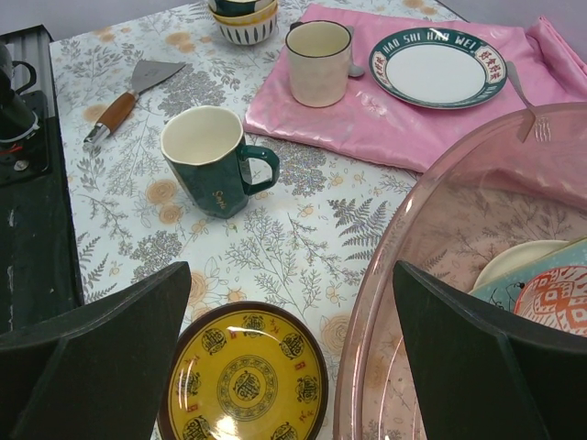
Question: Say whether the dark green mug at (206, 153) is less than 50 cm from the pincer tips.
a: Yes
b: No
Answer: a: Yes

Question: Report fingertip-to-fork range.
a: 25.9 cm
b: 5.5 cm
c: 9.3 cm
d: 15.5 cm
Answer: a: 25.9 cm

Question: Along the direction of approach, how far does the yellow dark-rimmed plate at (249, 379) lie ahead of the tips? In centimeters, please.
Answer: 2.0 cm

Question: From the wrist camera, does the yellow dark-rimmed plate show up left or right of the gripper?
a: right
b: left
Answer: b: left

